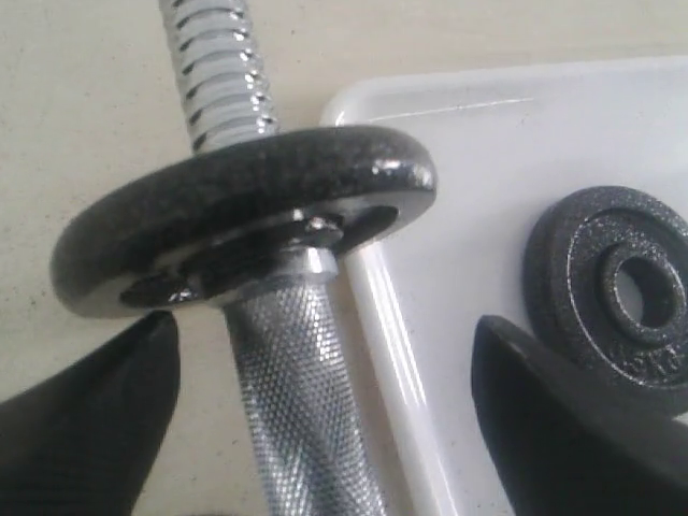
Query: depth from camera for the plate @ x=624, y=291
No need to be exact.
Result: 22 cm
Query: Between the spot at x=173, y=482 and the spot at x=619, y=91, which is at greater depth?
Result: the spot at x=619, y=91
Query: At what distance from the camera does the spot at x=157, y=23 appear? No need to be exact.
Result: 21 cm
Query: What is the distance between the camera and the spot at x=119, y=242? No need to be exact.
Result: 9 cm
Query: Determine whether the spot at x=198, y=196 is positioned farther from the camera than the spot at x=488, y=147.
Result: no
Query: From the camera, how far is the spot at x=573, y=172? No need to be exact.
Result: 24 cm
